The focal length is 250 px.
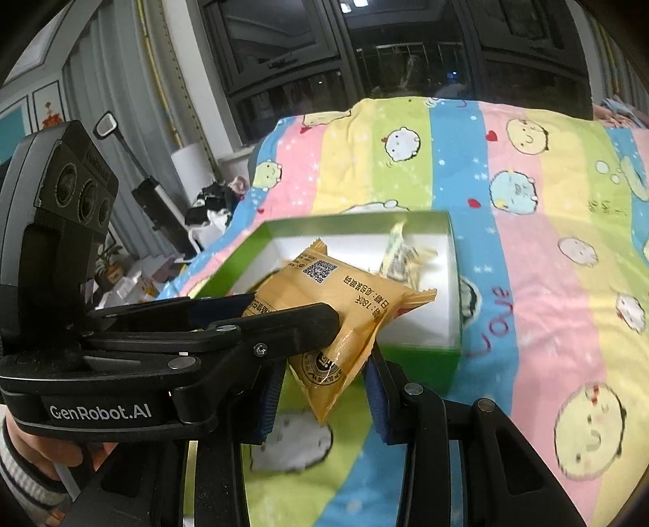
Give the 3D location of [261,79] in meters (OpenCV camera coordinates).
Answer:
(-0.299, -0.972, 0.915)

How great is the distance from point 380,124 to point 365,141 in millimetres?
53

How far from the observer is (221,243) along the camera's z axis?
1.598 feet

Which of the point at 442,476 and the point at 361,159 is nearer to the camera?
the point at 442,476

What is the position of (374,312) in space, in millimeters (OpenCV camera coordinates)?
(22, 15, 104)

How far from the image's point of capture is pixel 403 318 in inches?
9.94

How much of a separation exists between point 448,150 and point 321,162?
272mm

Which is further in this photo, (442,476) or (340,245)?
(340,245)

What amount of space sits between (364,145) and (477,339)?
431mm

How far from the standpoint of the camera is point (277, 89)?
975 mm

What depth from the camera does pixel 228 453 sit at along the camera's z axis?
0.161 feet

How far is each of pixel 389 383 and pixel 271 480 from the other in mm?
158

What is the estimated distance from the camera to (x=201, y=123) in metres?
1.041

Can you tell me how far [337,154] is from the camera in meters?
0.492

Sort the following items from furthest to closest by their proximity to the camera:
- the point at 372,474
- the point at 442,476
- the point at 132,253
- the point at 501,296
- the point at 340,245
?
1. the point at 132,253
2. the point at 340,245
3. the point at 501,296
4. the point at 372,474
5. the point at 442,476

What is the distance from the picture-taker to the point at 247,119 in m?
1.120

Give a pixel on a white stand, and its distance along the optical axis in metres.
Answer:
(195,170), 0.935 metres

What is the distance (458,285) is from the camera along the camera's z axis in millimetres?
171
